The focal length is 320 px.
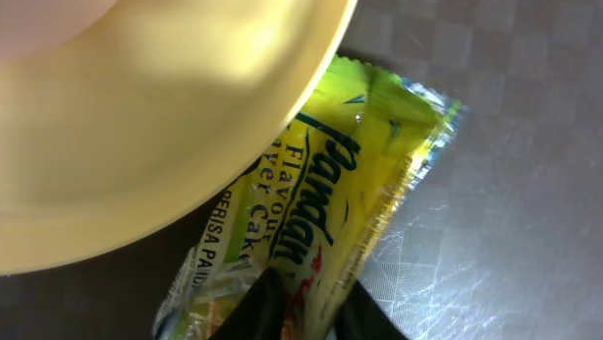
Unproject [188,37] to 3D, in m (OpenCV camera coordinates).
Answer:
(-0.033, -0.038, 0.092)

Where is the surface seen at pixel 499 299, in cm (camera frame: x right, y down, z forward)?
(6.6, 4.3, 10.5)

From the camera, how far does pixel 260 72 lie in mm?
90

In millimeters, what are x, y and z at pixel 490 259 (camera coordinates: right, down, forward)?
(63, 30, 104)

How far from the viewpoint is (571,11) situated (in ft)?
0.33

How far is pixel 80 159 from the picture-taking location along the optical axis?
91mm

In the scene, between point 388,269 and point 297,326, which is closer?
point 297,326

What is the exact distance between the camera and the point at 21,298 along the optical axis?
9.4 cm

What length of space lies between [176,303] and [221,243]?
0.02 m

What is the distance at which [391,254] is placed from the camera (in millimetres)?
102

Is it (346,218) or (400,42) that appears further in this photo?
(400,42)

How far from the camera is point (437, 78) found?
3.90 inches

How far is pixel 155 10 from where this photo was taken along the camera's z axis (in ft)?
0.30

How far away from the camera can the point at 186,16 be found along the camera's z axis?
91 mm

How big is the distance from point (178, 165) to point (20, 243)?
0.04 metres

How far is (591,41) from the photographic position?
3.96 inches

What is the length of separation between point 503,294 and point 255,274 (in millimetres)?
84

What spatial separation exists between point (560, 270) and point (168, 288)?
0.422 ft

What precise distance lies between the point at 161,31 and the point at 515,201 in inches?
4.79

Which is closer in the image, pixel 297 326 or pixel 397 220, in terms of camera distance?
pixel 297 326
